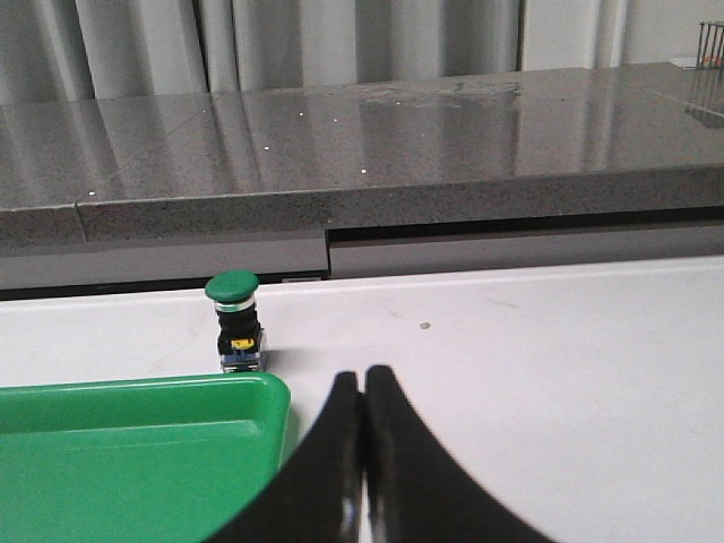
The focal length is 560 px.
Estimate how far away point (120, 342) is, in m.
0.484
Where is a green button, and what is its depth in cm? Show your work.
Position in the image: (230, 287)
Edges: (206, 286), (257, 286)
Span in the image = 257 - 206 = 51 px
Actual span: about 3.6 cm
Depth = focal length * actual span / span in the image = 560 * 3.6 / 51 = 39.5 cm
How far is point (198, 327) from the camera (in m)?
0.498
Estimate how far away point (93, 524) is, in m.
0.315
